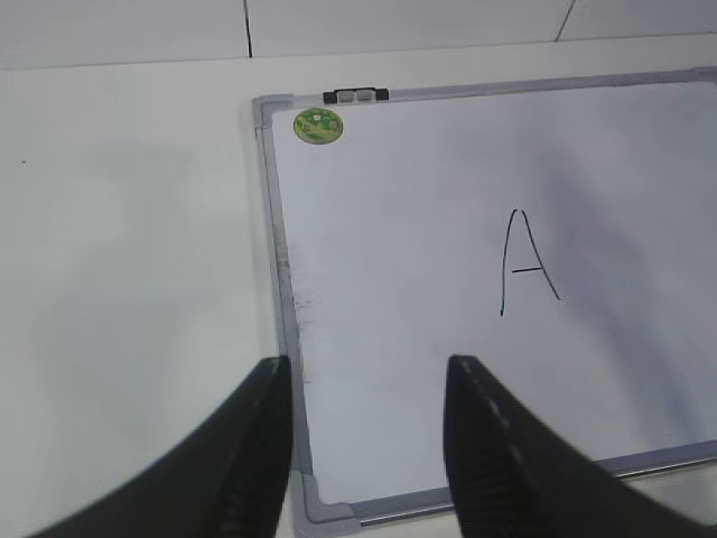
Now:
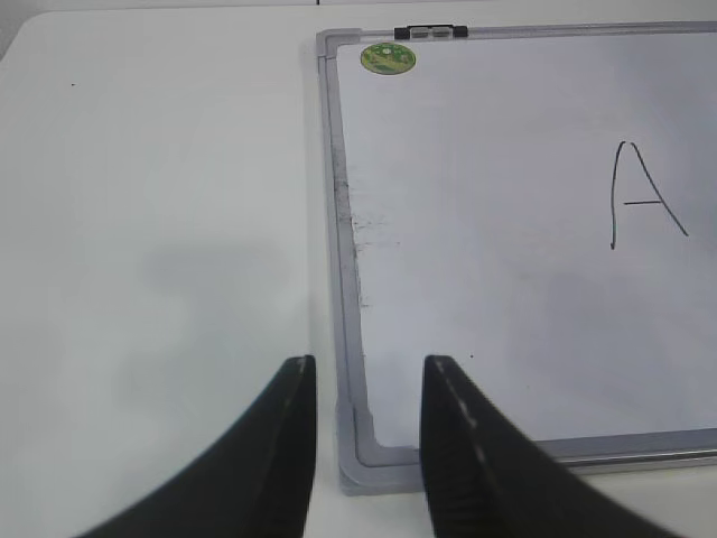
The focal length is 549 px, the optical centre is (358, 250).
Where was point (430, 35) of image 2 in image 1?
[355, 99]
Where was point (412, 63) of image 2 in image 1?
[340, 130]
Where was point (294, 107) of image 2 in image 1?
[236, 182]
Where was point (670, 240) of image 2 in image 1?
[546, 305]
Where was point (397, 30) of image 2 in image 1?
[325, 95]
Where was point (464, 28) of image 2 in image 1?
[385, 91]
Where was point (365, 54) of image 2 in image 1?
[298, 121]
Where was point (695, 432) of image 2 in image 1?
hidden
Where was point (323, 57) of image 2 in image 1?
[259, 128]
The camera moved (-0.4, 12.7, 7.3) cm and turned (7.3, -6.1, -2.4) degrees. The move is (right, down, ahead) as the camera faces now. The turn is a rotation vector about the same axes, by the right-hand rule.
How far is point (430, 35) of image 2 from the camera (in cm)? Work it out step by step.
Same point in image 1: (355, 99)
Lens distortion: small
Without the rotation = (355, 99) rotated by (-7.3, 6.1, 2.4) degrees = (418, 173)
Parallax in y = 173 - 35 = 138 px
Pixels from centre = 173 - 250 = -77 px
Depth = (focal length · move down - pixels from centre · move ahead) / parallax = (549 · 12.7 - (-77) · 7.3) / 138 = (6972.3 - (-562.1)) / 138 = 7534.4 / 138 = 54.6 cm
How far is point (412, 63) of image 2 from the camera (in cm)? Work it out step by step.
Same point in image 1: (340, 130)
Lens distortion: small
Without the rotation = (340, 130) rotated by (-7.3, 6.1, 2.4) degrees = (402, 202)
Parallax in y = 202 - 63 = 139 px
Pixels from centre = 202 - 250 = -48 px
Depth = (focal length · move down - pixels from centre · move ahead) / parallax = (549 · 12.7 - (-48) · 7.3) / 139 = (6972.3 - (-350.4)) / 139 = 7322.7 / 139 = 52.7 cm
